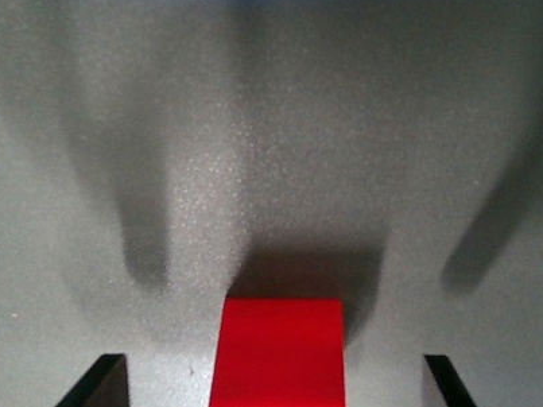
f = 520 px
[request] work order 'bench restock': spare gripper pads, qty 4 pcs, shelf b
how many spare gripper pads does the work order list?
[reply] 4 pcs
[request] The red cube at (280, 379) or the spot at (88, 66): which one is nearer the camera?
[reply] spot at (88, 66)
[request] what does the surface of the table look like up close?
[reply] it's grey with a fine, speckled, slightly shiny grain.
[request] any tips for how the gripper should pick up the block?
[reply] center it between the fingers, then close gently
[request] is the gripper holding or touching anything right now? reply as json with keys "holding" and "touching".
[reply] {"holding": null, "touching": null}
